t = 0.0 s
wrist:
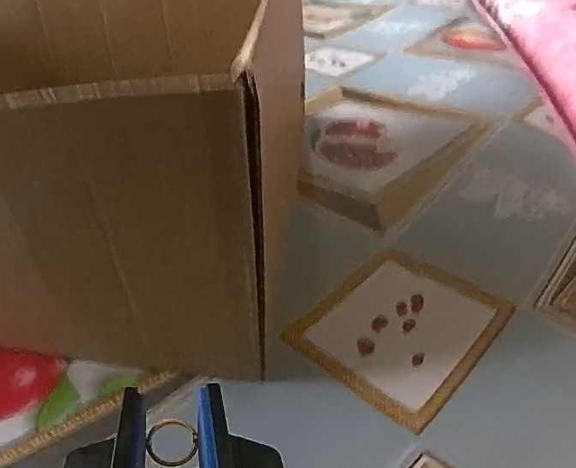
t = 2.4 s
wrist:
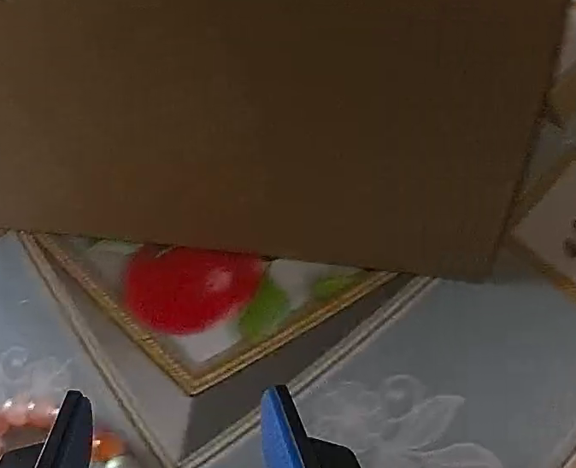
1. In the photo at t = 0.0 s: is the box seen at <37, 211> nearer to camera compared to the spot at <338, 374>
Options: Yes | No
Yes
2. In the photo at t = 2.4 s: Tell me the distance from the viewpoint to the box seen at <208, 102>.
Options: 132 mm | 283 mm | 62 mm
132 mm
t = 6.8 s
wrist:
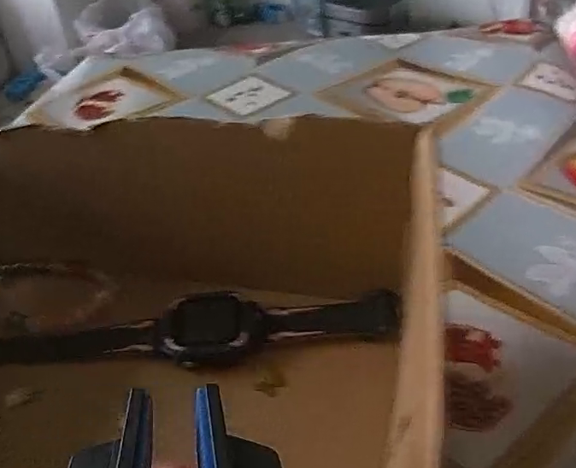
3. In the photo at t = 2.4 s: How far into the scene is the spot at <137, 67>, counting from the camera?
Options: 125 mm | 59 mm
125 mm
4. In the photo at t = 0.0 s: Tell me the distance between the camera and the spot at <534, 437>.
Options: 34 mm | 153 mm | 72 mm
153 mm
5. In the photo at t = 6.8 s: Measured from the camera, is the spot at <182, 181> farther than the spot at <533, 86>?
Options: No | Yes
No
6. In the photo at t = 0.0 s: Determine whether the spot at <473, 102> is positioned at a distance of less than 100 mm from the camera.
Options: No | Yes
No
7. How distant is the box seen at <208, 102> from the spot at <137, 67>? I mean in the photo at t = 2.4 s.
21 mm
